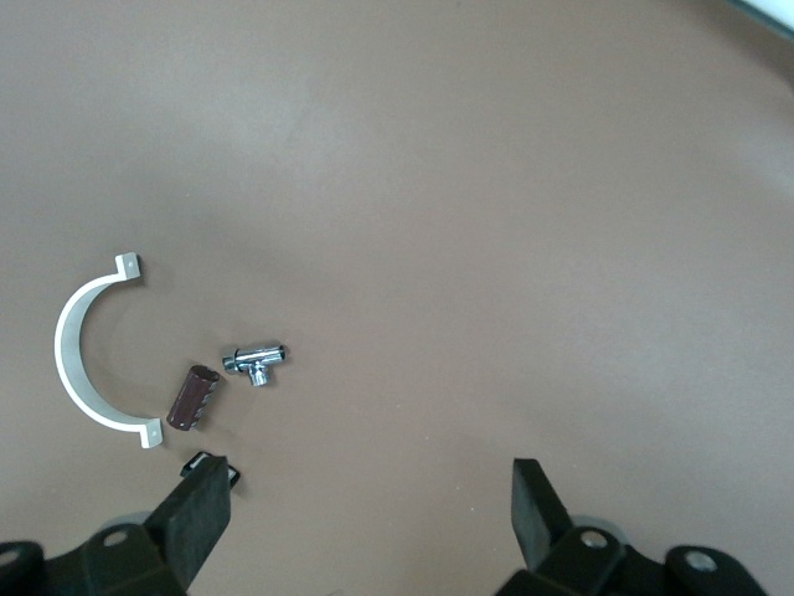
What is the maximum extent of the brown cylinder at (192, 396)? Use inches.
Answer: 2.6 in
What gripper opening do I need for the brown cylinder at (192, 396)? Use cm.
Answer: 3.0 cm
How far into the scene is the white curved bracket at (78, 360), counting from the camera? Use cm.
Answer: 50.6 cm
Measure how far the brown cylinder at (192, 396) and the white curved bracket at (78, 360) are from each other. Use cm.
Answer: 14.4 cm
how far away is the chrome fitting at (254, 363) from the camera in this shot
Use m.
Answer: 0.470 m
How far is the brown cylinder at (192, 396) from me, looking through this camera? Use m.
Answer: 0.473 m
